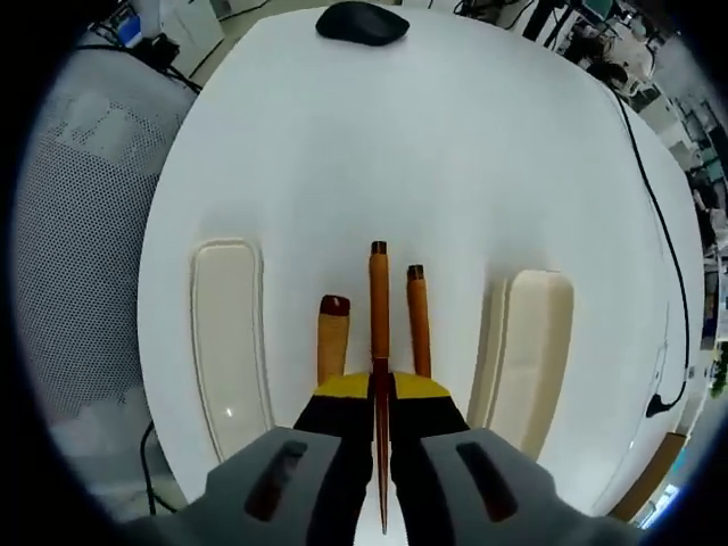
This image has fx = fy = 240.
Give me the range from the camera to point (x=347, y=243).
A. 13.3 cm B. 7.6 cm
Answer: A.
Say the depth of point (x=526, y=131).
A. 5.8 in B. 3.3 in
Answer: A.
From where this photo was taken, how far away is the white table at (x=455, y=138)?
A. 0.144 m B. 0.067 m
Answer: A.
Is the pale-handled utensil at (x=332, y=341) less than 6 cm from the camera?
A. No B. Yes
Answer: A.
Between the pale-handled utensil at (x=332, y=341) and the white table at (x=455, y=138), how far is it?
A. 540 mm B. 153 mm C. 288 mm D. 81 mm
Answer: B.
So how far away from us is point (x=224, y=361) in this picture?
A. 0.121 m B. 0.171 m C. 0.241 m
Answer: A.
